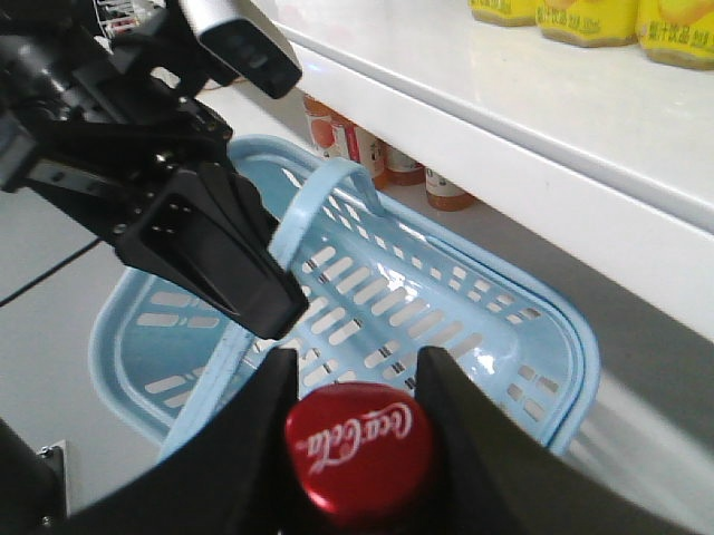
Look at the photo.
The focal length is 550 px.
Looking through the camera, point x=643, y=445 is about 17.4 inches away.
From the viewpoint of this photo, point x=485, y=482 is 2.8 inches away.
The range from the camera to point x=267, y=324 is 8.6 inches.
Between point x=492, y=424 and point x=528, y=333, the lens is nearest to point x=492, y=424.
